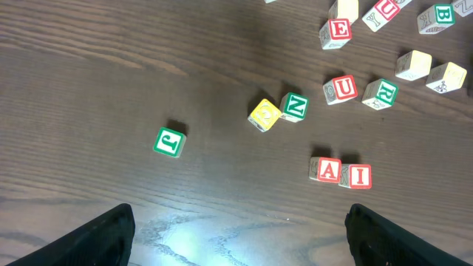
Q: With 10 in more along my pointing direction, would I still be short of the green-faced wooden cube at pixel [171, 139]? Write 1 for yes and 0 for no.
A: 0
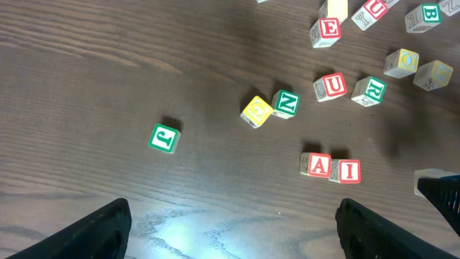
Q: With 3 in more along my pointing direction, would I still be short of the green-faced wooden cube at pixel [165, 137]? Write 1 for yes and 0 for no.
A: 1
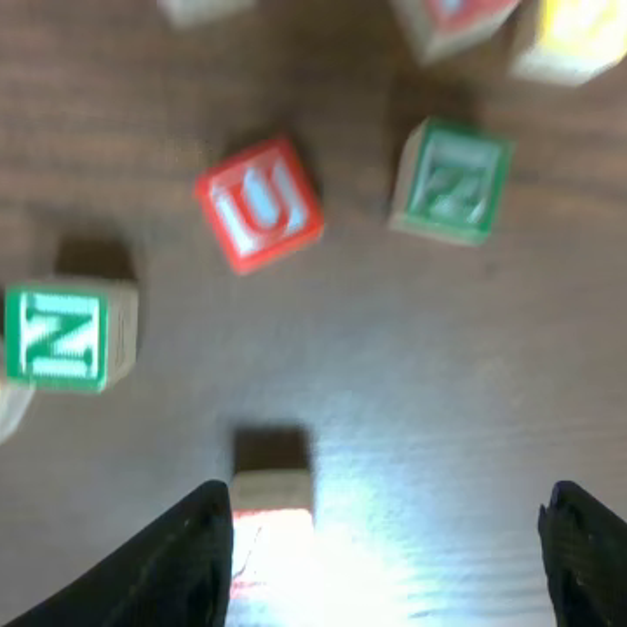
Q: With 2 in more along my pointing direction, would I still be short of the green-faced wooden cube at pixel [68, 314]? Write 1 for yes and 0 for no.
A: 1
